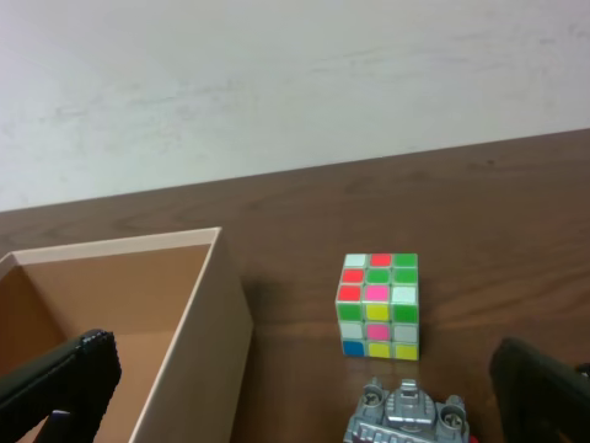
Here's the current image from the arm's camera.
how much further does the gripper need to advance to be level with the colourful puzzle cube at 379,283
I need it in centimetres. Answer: 16.5 centimetres
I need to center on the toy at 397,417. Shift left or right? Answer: right
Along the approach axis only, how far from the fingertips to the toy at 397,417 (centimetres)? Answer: 6.3 centimetres
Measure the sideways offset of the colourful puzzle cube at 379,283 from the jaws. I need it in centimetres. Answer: right 5.5 centimetres
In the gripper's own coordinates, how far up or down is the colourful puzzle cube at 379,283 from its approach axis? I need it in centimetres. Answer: down 8.6 centimetres
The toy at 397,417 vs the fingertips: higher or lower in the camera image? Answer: lower
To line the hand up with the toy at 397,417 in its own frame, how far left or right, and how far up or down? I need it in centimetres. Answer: right 4.7 centimetres, down 9.5 centimetres
